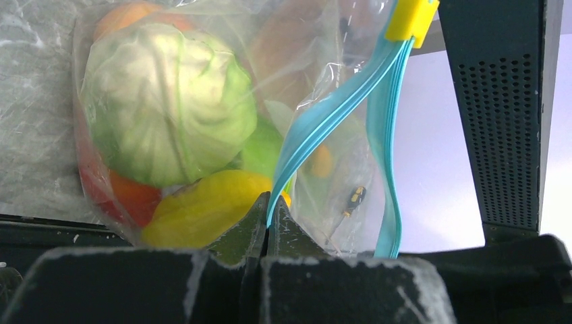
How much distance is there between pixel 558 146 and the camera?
0.71m

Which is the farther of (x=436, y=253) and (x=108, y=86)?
(x=436, y=253)

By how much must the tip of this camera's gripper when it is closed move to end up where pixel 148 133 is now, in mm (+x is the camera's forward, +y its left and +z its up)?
(39, 82, 37)

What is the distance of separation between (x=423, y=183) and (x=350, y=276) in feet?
3.00

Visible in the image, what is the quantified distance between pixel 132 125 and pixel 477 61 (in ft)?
0.69

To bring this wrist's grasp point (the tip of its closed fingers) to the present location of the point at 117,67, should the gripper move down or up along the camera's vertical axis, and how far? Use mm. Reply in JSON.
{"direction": "up", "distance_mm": 77}

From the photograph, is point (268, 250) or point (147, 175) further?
point (147, 175)

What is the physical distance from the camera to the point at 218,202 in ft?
0.59

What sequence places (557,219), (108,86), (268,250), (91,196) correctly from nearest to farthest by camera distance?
1. (268,250)
2. (108,86)
3. (91,196)
4. (557,219)

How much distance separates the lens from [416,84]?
95.1 cm

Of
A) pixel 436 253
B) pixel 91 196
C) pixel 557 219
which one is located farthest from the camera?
pixel 557 219

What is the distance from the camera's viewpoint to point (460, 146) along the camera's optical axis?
0.83 m

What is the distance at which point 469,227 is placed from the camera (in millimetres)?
760

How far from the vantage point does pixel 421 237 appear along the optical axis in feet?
2.68

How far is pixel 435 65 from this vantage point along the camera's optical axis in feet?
3.07

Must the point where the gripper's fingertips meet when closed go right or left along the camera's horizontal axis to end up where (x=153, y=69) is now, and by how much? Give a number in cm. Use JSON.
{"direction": "left", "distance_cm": 7.8}

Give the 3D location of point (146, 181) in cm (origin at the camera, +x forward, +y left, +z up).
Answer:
(19.6, 9.4, -1.2)

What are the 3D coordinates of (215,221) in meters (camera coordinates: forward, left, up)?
(0.179, 0.043, -0.035)

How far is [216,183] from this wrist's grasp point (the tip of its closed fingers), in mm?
53

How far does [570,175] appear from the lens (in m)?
0.68

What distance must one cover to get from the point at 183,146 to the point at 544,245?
0.24 metres

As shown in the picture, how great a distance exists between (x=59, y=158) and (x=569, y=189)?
37.70 inches

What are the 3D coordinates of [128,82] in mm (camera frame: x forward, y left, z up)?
(180, 97, 50)

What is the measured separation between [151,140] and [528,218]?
0.31 meters

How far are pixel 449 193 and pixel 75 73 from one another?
2.847 feet

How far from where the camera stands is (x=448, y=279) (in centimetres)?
19.9

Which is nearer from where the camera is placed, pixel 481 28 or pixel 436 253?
pixel 481 28
